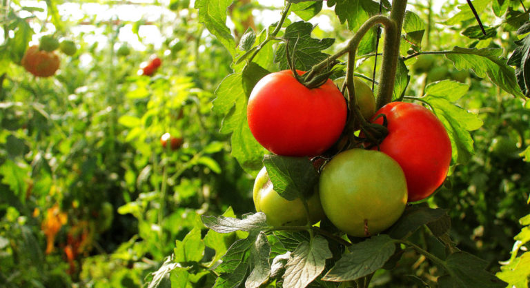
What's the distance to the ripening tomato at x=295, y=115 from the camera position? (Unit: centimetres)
~41.8 cm.
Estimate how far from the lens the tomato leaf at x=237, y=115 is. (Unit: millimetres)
~528 mm.
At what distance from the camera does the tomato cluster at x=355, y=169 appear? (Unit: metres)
~0.400 m.
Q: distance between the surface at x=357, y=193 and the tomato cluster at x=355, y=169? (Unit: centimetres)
~1.6 cm.
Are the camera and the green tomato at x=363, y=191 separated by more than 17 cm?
Yes.
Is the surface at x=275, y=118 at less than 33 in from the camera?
Yes.
